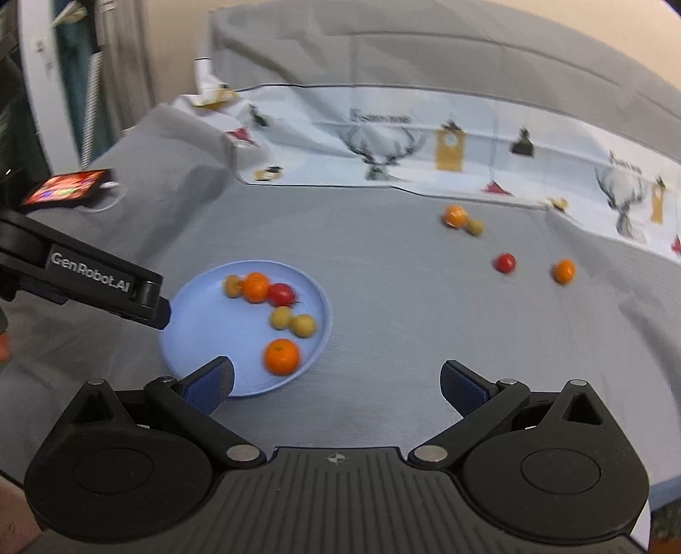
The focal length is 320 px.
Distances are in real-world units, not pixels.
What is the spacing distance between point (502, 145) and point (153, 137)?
0.68 meters

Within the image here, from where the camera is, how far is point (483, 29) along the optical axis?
0.44m

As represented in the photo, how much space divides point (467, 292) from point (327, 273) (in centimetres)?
19.1

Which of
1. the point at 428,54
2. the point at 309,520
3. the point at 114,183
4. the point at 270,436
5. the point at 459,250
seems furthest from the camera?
the point at 428,54

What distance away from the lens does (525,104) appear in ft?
1.65

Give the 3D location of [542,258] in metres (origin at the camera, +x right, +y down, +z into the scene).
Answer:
(0.339, -0.046, 0.449)

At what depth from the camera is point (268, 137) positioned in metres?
0.66

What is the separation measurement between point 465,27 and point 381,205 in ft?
1.45

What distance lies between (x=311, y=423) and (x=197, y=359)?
14.4 centimetres

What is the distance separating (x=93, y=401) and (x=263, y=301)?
1.042ft

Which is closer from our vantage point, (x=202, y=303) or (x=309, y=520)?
(x=309, y=520)

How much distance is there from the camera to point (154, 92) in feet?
2.65

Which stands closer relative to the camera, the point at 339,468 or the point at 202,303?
the point at 339,468

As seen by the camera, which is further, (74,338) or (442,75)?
(442,75)

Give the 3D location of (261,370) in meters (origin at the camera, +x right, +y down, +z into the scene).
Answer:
(-0.079, 0.088, 0.315)

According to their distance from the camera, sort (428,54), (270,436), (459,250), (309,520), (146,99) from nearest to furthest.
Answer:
(309,520), (270,436), (459,250), (428,54), (146,99)

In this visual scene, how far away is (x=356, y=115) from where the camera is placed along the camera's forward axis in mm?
610

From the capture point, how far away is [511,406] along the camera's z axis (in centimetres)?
7.2

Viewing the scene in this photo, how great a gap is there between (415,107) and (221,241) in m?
0.47

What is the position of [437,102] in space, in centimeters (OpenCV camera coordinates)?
(20.6, -38.1, 56.1)

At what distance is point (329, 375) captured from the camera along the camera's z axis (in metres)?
0.32

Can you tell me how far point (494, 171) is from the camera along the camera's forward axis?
0.61 meters

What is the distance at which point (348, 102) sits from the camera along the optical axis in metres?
0.59
